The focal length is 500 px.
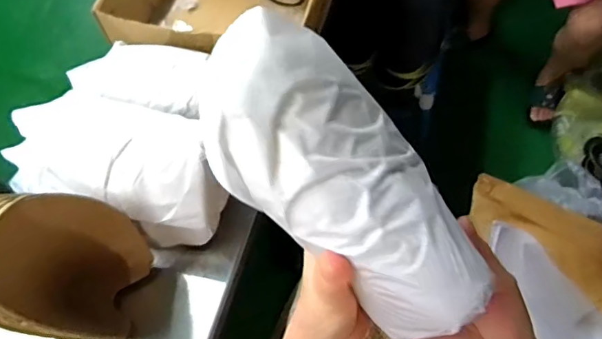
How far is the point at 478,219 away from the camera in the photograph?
88.4 centimetres

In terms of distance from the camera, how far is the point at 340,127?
11.23 inches

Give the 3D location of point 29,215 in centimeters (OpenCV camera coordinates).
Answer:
(-22.0, 3.7, 41.0)

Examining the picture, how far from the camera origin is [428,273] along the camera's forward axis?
26.8 centimetres

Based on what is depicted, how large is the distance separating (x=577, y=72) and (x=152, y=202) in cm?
131.3

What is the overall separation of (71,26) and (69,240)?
448mm

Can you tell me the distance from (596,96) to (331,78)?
127.8 cm

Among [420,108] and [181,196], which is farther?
[420,108]

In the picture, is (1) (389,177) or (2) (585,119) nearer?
(1) (389,177)

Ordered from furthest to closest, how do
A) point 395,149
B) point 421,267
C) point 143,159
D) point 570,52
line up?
1. point 570,52
2. point 143,159
3. point 395,149
4. point 421,267

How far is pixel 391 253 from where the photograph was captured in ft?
0.892

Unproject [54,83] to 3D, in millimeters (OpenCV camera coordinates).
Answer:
(-355, -125, 721)

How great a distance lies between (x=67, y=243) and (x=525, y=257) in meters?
0.679

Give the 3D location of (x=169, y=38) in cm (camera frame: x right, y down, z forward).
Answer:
(-15.9, -15.9, 60.1)

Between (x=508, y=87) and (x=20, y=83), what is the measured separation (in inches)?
51.18

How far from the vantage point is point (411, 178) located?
29.3cm

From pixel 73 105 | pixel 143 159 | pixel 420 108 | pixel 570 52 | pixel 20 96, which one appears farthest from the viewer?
pixel 570 52

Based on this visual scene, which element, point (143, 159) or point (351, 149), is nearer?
point (351, 149)

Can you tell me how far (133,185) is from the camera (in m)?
0.472

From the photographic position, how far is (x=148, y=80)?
0.559 metres

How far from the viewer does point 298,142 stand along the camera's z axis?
0.275 metres

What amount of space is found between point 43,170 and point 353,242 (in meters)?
0.380

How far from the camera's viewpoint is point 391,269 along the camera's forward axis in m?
0.273
